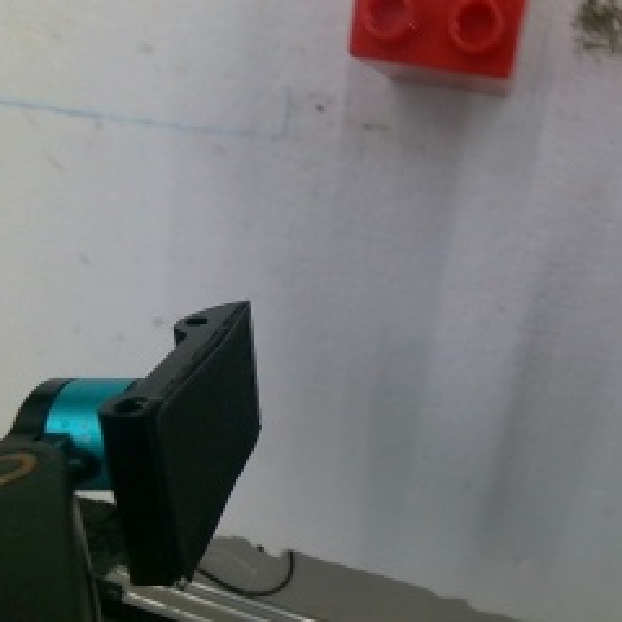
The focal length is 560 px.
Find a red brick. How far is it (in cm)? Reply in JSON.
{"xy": [439, 42], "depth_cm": 10.6}
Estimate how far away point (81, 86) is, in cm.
16.2
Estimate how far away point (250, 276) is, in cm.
16.7
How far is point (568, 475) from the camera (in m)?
0.17
